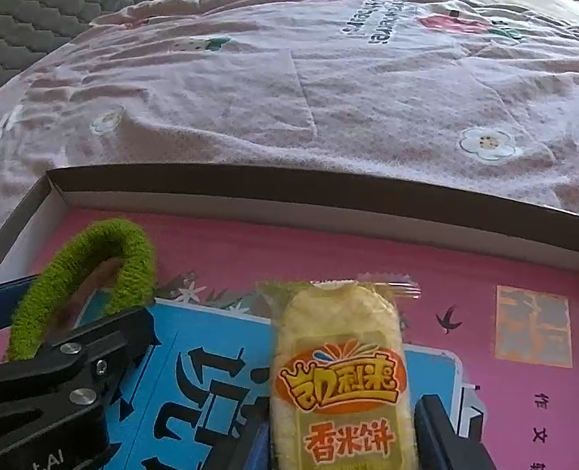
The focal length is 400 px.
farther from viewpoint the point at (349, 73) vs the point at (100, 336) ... point at (349, 73)
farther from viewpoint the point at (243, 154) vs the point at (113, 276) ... point at (243, 154)
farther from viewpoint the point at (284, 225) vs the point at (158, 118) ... point at (158, 118)
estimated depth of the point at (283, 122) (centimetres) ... 23.9
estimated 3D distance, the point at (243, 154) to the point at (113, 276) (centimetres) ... 9.1
